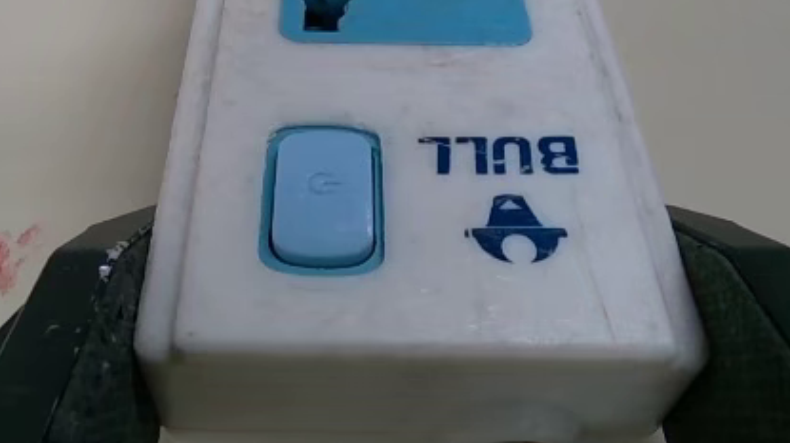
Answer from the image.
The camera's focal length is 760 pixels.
* **the pale blue switch grip opening:** 0.4 in
* **lens-to-pale blue switch distance:** 3.1 in
* **range the pale blue switch at (x=322, y=219) to the power strip at (x=415, y=263):** 0.4 in
* **depth to the power strip:** 3.0 in
